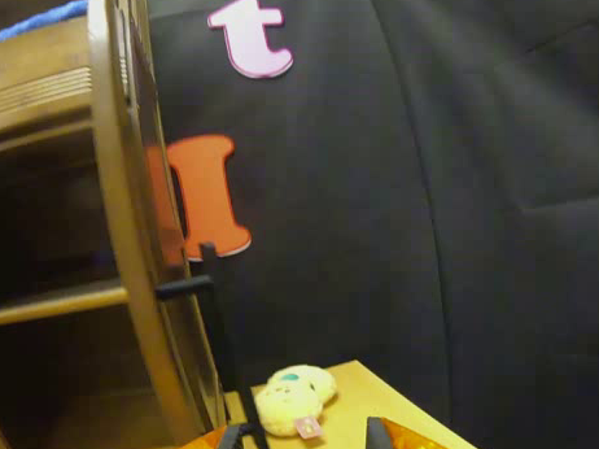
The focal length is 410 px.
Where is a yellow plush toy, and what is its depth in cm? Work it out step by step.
Location: (293, 399)
Endpoints: (252, 396), (330, 405)
Size in the image = sqrt((330 - 252)^2 + (405 - 396)^2) = 79 px
Physical size ≈ 14.7 cm
Distance from the camera = focal length * physical size / size in the image = 410 * 14.7 / 79 = 76.3 cm
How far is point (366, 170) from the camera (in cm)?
103.8
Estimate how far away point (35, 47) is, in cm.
38.6
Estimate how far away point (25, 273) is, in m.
0.701
